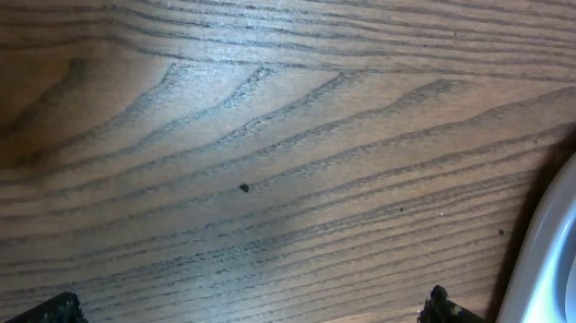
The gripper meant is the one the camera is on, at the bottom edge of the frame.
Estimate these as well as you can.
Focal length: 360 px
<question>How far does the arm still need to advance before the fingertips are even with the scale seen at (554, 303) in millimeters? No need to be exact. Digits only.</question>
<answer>76</answer>
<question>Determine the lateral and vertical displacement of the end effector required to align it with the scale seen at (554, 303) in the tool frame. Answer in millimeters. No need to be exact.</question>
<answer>right by 165, then down by 71</answer>
